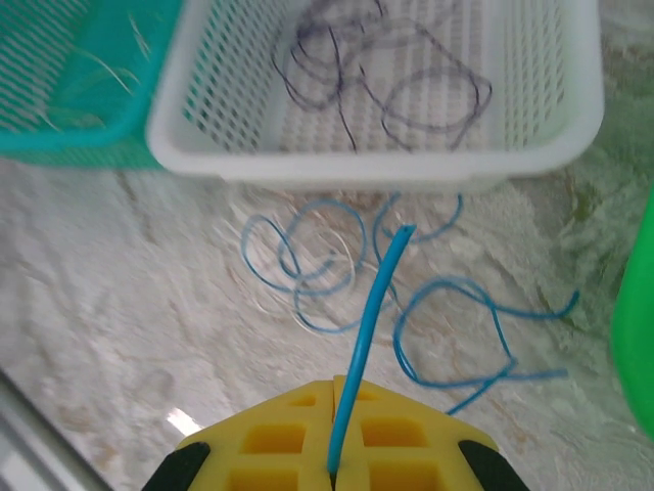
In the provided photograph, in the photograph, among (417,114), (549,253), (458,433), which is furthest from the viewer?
(417,114)

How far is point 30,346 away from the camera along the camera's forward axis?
35.5cm

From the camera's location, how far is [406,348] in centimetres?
27.8

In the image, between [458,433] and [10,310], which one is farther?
[10,310]

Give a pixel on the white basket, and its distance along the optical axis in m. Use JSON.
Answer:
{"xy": [378, 164], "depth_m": 0.211}

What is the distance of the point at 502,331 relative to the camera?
0.875 feet

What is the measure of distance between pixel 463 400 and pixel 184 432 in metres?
0.202

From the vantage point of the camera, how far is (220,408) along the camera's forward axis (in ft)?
0.967

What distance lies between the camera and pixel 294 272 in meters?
0.317

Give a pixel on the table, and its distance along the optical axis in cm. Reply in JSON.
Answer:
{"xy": [123, 307], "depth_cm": 34.5}

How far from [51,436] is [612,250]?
446 millimetres

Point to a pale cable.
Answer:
(102, 63)

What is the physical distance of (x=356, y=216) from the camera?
321 millimetres

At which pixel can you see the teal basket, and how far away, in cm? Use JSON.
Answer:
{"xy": [72, 148], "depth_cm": 28.0}

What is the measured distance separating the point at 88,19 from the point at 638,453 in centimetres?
66.9

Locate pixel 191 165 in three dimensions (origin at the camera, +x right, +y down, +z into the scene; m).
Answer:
(-0.083, -0.049, 0.242)

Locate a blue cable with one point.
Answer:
[374, 297]

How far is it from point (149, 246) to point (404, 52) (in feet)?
0.945

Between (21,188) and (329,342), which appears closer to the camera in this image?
(329,342)

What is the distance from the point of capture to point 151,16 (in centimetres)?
46.4

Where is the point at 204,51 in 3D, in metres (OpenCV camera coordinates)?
(-0.092, -0.144, 0.294)

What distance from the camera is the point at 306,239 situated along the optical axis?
0.325 meters
